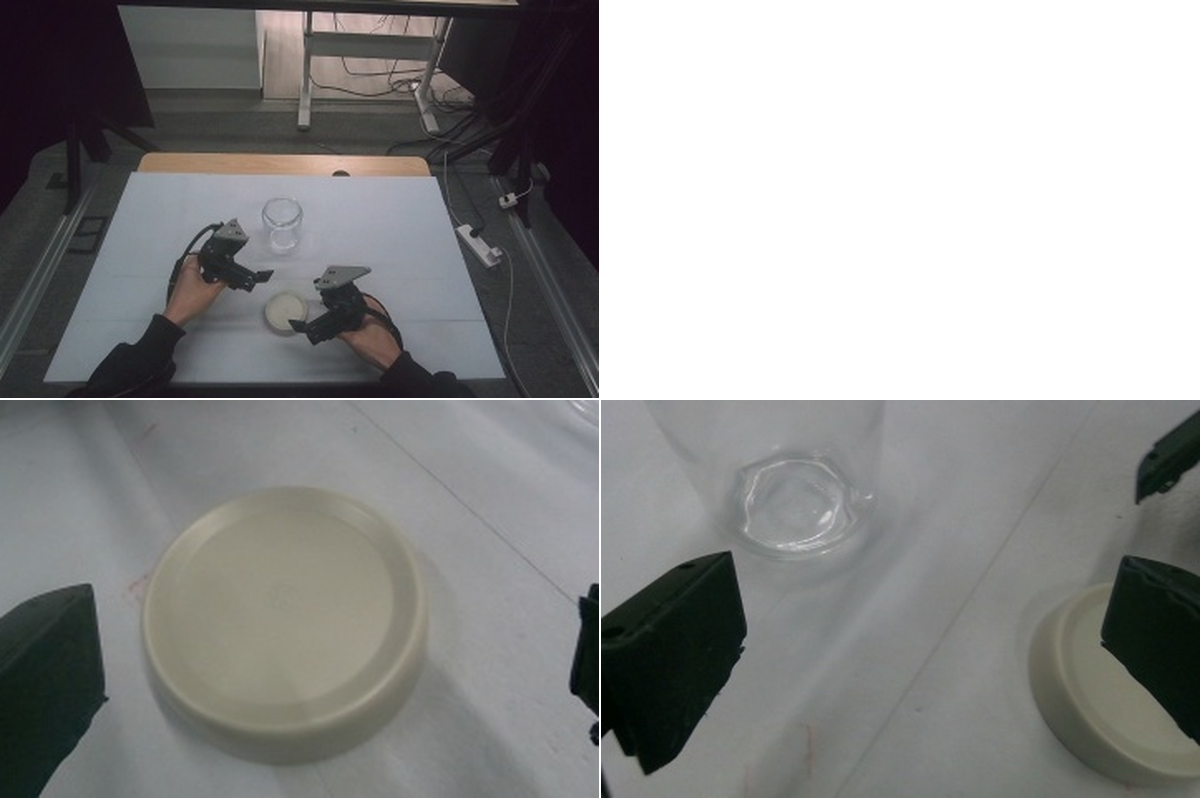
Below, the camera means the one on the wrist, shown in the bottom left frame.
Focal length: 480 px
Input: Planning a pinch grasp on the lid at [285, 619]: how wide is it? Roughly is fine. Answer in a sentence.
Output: I'd put it at 8 cm.
